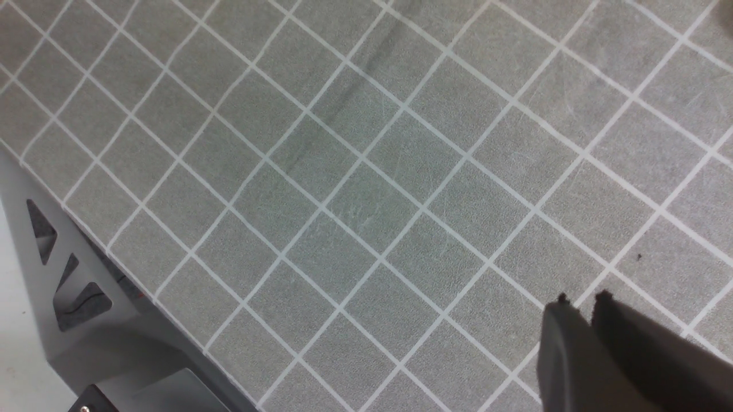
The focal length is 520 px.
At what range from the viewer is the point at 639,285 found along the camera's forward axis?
0.273 m

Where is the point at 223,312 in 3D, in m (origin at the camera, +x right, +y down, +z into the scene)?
(-0.097, 0.061, 0.326)

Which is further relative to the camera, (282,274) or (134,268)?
(134,268)

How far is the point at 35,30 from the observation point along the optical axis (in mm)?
380

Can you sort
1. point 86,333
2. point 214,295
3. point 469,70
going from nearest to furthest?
point 469,70, point 214,295, point 86,333

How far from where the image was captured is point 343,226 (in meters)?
0.313

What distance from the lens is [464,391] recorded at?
0.947 feet

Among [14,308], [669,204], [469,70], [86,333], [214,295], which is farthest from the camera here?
[86,333]

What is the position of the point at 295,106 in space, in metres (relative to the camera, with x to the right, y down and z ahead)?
(-0.052, -0.069, 0.327)

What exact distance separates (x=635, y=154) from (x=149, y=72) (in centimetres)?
30.9

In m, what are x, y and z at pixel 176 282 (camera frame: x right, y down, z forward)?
(-0.130, 0.043, 0.336)

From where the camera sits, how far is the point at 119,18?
14.31 inches

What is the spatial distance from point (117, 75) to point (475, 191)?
0.257 m

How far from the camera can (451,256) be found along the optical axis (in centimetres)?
29.6

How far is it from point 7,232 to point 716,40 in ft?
1.718

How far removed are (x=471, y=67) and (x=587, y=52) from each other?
6.3cm

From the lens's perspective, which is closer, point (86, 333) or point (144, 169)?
point (144, 169)

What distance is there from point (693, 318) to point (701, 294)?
0.51 inches

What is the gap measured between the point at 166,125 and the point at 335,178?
125 millimetres

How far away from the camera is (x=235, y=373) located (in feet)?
1.055

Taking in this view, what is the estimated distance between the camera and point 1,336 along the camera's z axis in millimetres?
429

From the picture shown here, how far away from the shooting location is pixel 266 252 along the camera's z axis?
323 mm

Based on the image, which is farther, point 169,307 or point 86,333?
point 86,333
